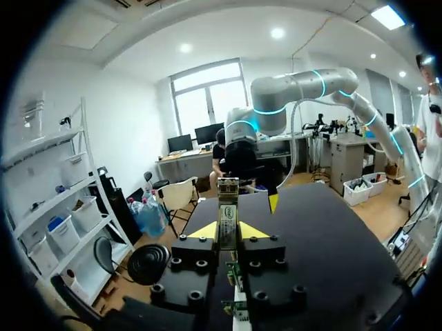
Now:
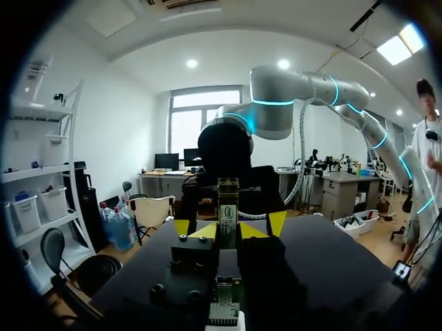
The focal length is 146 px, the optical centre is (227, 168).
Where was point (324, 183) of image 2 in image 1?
[331, 147]
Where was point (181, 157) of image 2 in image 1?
[194, 137]
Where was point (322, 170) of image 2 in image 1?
[328, 134]
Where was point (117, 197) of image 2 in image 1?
[140, 189]
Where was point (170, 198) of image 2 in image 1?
[193, 180]
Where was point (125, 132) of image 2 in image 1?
[134, 126]
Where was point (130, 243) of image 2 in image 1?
[162, 228]
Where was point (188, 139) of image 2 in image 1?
[196, 118]
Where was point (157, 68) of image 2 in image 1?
[151, 60]
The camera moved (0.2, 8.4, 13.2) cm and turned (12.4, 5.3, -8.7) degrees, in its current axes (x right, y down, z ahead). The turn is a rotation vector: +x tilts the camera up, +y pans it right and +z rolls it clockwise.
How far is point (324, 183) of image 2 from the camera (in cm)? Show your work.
In image 1: (331, 147)
Lens distortion: too large to triangulate
Depth by eye: about 171.7 cm
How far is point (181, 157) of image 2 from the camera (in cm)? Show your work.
In image 1: (194, 137)
Lens distortion: small
Corrected for the turn = (194, 137) rotated by (-12.4, -5.3, 8.7) degrees = (183, 163)
Parallax in y = 163 - 157 = 6 px, too small to triangulate
Depth by eye: about 315.9 cm
